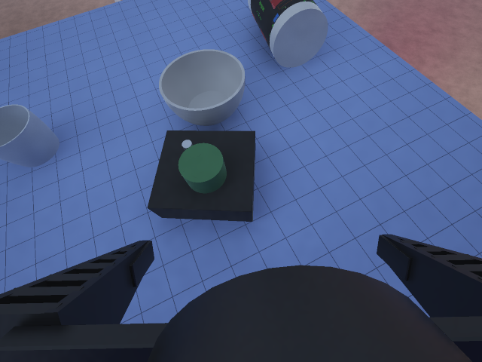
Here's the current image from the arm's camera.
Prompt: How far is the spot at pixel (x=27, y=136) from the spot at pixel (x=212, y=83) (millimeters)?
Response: 199

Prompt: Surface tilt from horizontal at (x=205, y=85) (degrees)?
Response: 52

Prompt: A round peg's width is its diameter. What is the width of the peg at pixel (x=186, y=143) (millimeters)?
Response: 9

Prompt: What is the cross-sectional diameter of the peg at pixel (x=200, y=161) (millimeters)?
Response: 35

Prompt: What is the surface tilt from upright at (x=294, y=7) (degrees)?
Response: 76

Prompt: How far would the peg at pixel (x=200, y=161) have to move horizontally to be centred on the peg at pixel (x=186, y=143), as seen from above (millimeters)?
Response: 30

